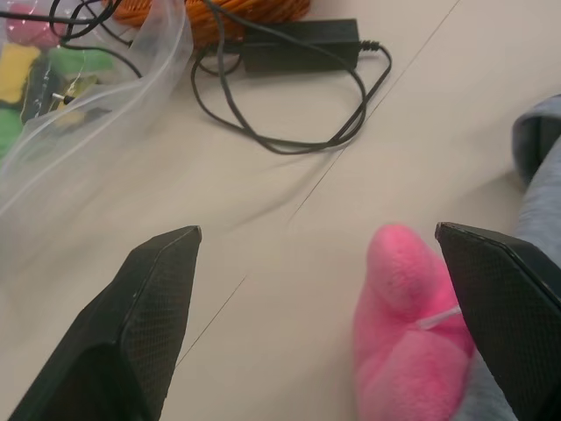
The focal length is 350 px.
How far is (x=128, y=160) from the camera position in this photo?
12.45 inches

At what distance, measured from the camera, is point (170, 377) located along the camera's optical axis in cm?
7.3

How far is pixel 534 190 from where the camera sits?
18.2cm

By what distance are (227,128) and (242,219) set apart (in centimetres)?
10.0

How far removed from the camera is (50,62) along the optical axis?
0.335 metres

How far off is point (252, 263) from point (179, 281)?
0.511ft

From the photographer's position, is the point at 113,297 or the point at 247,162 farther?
the point at 247,162

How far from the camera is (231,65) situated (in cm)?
35.6

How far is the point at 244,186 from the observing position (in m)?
0.277

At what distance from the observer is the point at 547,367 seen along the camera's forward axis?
0.061 m

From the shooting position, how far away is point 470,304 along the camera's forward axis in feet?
0.278

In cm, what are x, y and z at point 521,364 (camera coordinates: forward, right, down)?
(6.6, 4.6, 2.9)

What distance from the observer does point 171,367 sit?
0.073 metres

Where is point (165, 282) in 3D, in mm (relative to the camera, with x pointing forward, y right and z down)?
(71, -24, 15)

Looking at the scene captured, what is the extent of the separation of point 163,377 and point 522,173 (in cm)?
23.6

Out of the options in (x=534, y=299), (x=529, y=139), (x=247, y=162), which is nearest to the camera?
(x=534, y=299)

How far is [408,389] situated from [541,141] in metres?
0.183

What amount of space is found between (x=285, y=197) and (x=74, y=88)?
24.3 cm

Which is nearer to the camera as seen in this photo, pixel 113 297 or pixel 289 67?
pixel 113 297

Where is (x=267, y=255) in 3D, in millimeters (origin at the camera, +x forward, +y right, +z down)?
(237, -9, 30)

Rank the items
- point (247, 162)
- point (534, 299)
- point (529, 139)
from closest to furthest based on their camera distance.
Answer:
1. point (534, 299)
2. point (529, 139)
3. point (247, 162)

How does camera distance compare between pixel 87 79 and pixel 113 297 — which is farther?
pixel 87 79

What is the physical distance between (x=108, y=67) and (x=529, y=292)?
14.80 inches
